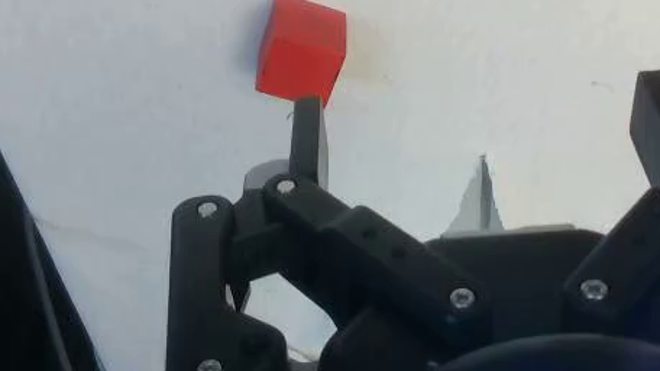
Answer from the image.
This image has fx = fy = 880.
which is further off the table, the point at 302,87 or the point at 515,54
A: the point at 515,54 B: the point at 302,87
B
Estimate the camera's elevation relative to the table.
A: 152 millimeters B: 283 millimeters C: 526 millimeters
C
